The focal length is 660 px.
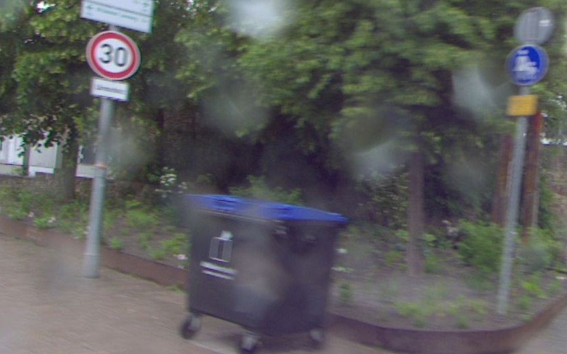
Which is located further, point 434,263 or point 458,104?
point 434,263

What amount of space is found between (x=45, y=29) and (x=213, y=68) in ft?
10.4

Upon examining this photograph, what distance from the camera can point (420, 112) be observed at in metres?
7.06

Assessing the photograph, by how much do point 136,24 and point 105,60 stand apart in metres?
0.61

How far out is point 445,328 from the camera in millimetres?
6307

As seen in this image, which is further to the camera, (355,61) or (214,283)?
(355,61)

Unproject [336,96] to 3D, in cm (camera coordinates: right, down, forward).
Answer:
(63, -89, 776)

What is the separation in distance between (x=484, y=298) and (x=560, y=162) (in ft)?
73.4

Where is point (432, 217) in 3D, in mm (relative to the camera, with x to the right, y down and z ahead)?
(4407, 1158, 19230)

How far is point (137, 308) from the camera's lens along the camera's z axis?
7.74 m

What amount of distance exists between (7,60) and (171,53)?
3031 millimetres

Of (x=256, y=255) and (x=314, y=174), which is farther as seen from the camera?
(x=314, y=174)

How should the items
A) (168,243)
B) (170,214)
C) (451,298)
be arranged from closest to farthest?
(451,298) → (168,243) → (170,214)

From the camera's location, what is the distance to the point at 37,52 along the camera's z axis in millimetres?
14416

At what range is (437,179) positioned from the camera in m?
21.0

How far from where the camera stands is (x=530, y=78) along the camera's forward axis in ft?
21.7

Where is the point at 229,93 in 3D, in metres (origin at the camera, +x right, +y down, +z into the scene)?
(-0.86, -1.36, 11.78)

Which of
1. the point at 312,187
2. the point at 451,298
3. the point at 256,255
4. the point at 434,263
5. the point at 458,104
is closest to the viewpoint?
the point at 256,255

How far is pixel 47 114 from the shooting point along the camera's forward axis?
16123 millimetres

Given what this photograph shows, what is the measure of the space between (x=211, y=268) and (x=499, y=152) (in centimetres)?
857

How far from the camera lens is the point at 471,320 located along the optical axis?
260 inches

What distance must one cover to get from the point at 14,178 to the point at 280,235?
734 inches

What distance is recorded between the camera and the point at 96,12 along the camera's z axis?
923 cm
